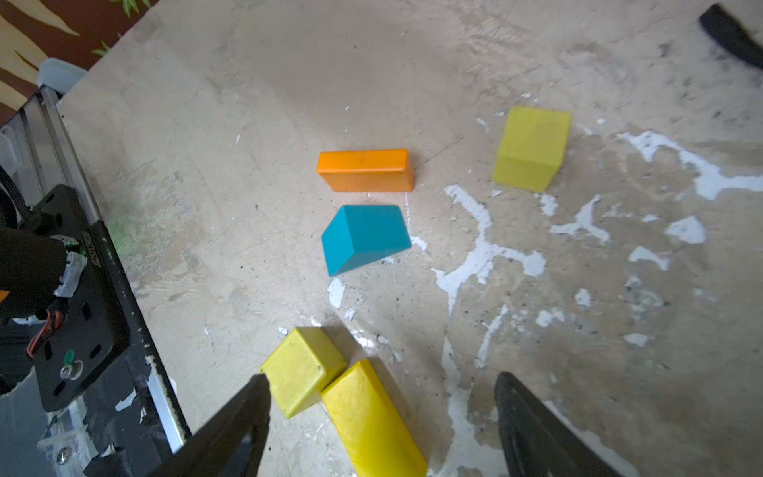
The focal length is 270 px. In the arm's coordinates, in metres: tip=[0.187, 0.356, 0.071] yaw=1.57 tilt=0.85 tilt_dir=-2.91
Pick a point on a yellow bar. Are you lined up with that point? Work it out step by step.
Yellow bar: pixel (372, 421)
Where the gripper would land if it went straight down: (406, 372)
Offset right in the picture: about -0.015 m
Offset up in the picture: about -0.021 m
Picture right, in the arm's axes = (cos(yaw), sin(yaw)) = (cos(1.57), sin(1.57)) = (0.001, 1.000)
Picture up, in the arm's axes = (-sin(yaw), cos(yaw)) = (-1.000, 0.001)
Move = offset right * picture right + offset up * picture up = -0.015 * (0.001, 1.000) + (-0.021) * (-1.000, 0.001) = (0.021, -0.015) m
Target = tip + move = (0.187, 0.356) + (0.021, -0.015) = (0.208, 0.341) m
Length of the move = sqrt(0.021^2 + (-0.015)^2) = 0.026 m
Lined up (within 0.02 m)? 0.026 >= 0.02, so no
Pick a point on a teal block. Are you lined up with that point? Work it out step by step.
Teal block: pixel (366, 237)
Where the gripper would land if it went straight down: (406, 372)
Offset right in the picture: about -0.016 m
Offset up in the picture: about 0.067 m
Picture right, in the arm's axes = (cos(yaw), sin(yaw)) = (cos(1.57), sin(1.57)) = (0.001, 1.000)
Picture up, in the arm's axes = (-sin(yaw), cos(yaw)) = (-1.000, 0.001)
Move = offset right * picture right + offset up * picture up = -0.016 * (0.001, 1.000) + 0.067 * (-1.000, 0.001) = (-0.067, -0.016) m
Target = tip + move = (0.187, 0.356) + (-0.067, -0.016) = (0.120, 0.340) m
Length of the move = sqrt((-0.067)^2 + (-0.016)^2) = 0.069 m
Lined up (within 0.02 m)? 0.069 >= 0.02, so no
